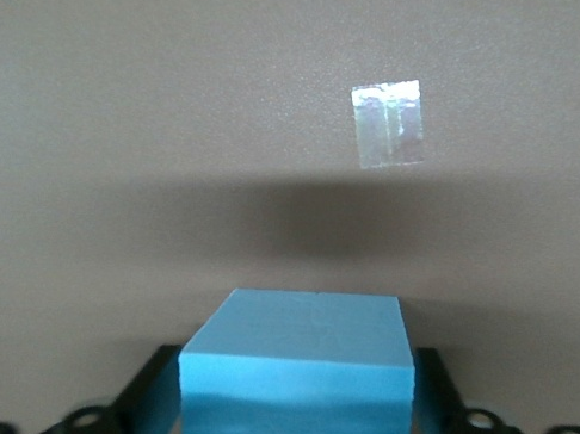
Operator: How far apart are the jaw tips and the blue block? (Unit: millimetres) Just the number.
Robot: 46
